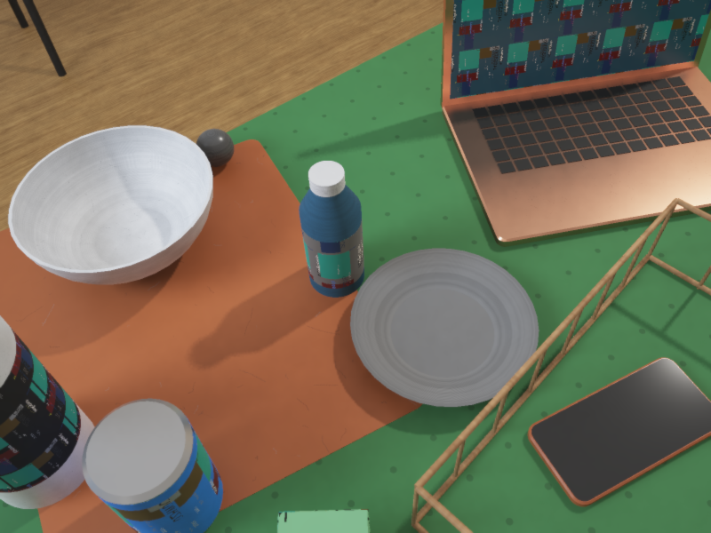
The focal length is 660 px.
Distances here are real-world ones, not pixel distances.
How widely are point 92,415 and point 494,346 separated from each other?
361 mm

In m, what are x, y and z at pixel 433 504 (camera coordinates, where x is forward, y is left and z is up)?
(0.431, -0.051, -0.156)

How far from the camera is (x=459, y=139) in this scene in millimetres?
753

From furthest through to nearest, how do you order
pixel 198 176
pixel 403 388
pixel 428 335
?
pixel 198 176 → pixel 428 335 → pixel 403 388

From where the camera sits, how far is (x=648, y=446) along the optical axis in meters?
0.53

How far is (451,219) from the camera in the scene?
2.279 ft

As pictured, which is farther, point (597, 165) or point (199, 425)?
point (597, 165)

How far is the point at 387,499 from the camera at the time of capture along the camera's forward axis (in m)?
0.52

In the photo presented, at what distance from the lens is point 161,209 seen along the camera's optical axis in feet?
2.34

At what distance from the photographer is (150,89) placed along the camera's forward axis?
2.20 m

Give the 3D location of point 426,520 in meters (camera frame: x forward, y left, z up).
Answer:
(0.509, -0.055, -0.197)

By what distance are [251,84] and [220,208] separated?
1.58m

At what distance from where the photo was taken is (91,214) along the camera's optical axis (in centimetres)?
70.6

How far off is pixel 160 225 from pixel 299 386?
249 millimetres

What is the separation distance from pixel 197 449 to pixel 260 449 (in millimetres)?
103

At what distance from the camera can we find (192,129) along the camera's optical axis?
2.06m

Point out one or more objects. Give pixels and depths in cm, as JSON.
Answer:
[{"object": "plate", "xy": [443, 327], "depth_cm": 60.9}, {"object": "bowl", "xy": [113, 204], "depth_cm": 71.7}, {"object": "laptop", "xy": [578, 111], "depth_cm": 77.2}, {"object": "bottle", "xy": [332, 232], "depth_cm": 56.1}]

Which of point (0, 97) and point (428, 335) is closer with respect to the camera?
point (428, 335)
